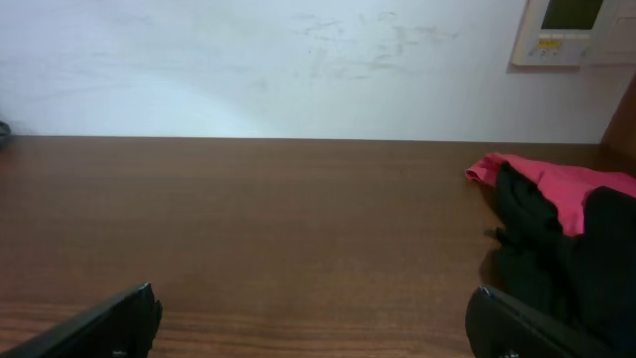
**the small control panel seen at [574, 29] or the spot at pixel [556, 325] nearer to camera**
spot at pixel [556, 325]

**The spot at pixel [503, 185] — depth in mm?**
441

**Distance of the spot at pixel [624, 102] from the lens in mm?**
603

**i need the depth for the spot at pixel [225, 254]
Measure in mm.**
349

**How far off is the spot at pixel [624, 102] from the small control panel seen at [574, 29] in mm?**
185

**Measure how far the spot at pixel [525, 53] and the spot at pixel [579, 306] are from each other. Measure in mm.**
434

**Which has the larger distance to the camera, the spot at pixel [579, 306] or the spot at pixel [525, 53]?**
spot at pixel [525, 53]

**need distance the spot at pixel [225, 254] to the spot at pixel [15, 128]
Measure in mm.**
558

